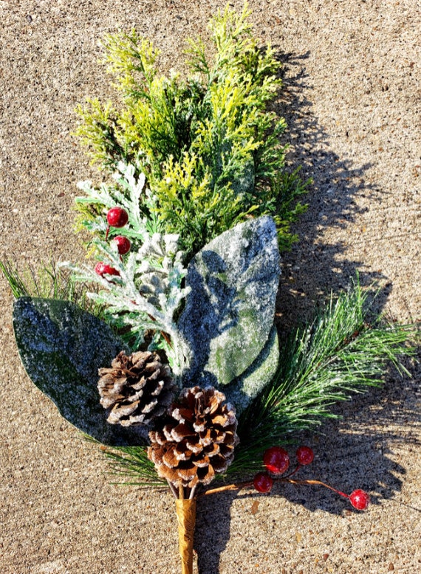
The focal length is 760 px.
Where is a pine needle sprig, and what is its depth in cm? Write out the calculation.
Position in the image: (322, 373)
Endpoints: (229, 469), (381, 319)
Apparent size = sqrt((381 - 229)^2 + (469 - 319)^2) = 214 px
Real size: about 11.1 cm
Depth = focal length * real size / apparent size = 760 * 11.1 / 214 = 39.4 cm
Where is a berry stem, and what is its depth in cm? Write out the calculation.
Position in the image: (278, 479)
Endpoints: (199, 494), (347, 494)
Apparent size = 347 - 199 = 148 px
Real size: about 7.9 cm
Depth = focal length * real size / apparent size = 760 * 7.9 / 148 = 40.6 cm
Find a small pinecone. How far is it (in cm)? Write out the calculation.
Position in the image: (195, 438)
Endpoints: (171, 482), (220, 392)
Apparent size = sqrt((220 - 171)^2 + (482 - 392)^2) = 102 px
Real size: about 4.8 cm
Depth = focal length * real size / apparent size = 760 * 4.8 / 102 = 35.8 cm
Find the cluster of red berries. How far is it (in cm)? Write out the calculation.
Position in the image: (303, 458)
Endpoints: (264, 461), (368, 498)
Apparent size = sqrt((368 - 264)^2 + (498 - 461)^2) = 110 px
Real size: about 5.8 cm
Depth = focal length * real size / apparent size = 760 * 5.8 / 110 = 40.1 cm
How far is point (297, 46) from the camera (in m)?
0.438
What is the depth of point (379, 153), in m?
0.433
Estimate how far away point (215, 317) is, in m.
0.380
